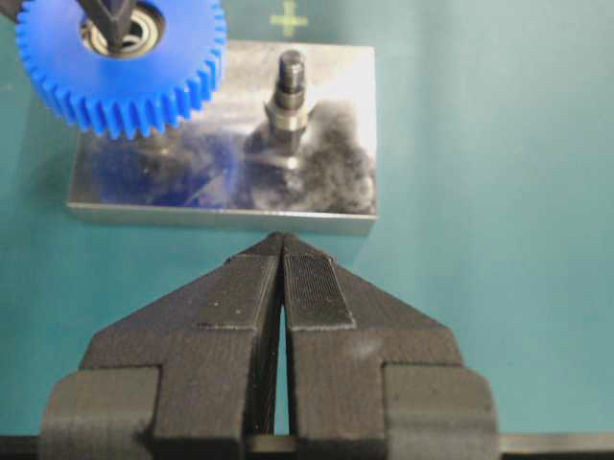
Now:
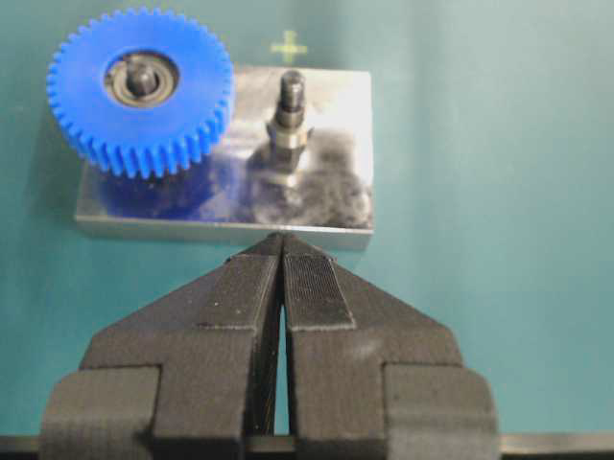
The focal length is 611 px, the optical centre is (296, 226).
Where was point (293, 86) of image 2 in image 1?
[292, 67]
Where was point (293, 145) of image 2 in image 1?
[293, 127]
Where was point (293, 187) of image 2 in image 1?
[293, 170]
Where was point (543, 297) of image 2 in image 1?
[551, 283]
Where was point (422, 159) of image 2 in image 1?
[428, 139]
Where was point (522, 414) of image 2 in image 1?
[528, 404]
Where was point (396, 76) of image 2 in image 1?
[401, 50]
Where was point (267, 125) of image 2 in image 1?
[265, 106]
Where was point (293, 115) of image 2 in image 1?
[292, 96]
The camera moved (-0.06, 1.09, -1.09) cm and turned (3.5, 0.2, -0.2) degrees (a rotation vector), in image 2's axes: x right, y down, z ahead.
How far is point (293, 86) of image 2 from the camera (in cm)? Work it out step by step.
Same point in image 1: (292, 67)
Lens distortion: small
Corrected for the turn = (292, 67) rotated by (-3.5, -0.2, 0.2) degrees = (290, 106)
Shift in y = 106 - 86 = 20 px
Pixels from centre = 106 - 226 = -120 px
Depth = (focal length · move down - pixels from centre · move ahead) / shift = (611 · 1.09 - (-120) · (-1.09)) / 20 = (665.99 - 130.8) / 20 = 535.19 / 20 = 26.8 cm
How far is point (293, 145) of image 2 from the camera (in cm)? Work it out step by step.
Same point in image 1: (293, 127)
Lens distortion: small
Corrected for the turn = (293, 127) rotated by (-3.5, -0.2, 0.2) degrees = (291, 165)
Shift in y = 165 - 145 = 20 px
Pixels from centre = 165 - 226 = -61 px
Depth = (focal length · move down - pixels from centre · move ahead) / shift = (611 · 1.09 - (-61) · (-1.09)) / 20 = (665.99 - 66.49) / 20 = 599.5 / 20 = 30.0 cm
